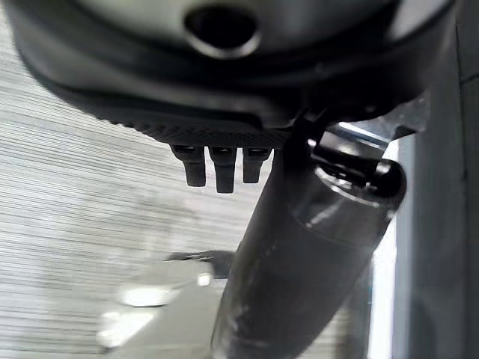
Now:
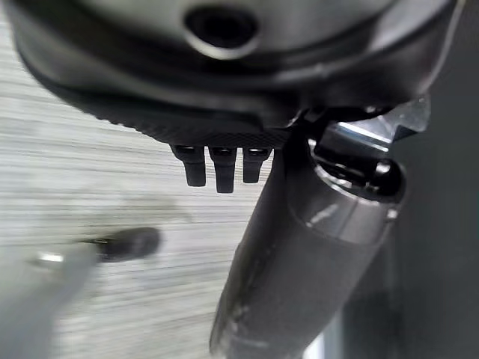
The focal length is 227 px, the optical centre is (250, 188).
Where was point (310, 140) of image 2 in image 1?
on the gripper
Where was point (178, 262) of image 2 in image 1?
hidden
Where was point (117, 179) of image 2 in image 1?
[215, 202]
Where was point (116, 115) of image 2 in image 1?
on the gripper
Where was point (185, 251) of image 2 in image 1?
hidden
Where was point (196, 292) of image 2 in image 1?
hidden
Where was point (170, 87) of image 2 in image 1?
on the gripper
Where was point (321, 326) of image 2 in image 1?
on the gripper
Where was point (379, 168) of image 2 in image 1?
on the gripper
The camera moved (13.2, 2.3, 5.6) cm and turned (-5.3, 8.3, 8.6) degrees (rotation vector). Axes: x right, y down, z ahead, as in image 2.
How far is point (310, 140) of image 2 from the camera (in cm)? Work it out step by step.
Same point in image 1: it moves with the camera, so can't triangulate
Depth by eye ~ 6.1 cm
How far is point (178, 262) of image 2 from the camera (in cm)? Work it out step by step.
Same point in image 1: hidden, so can't triangulate
Depth by eye ~ 56.7 cm
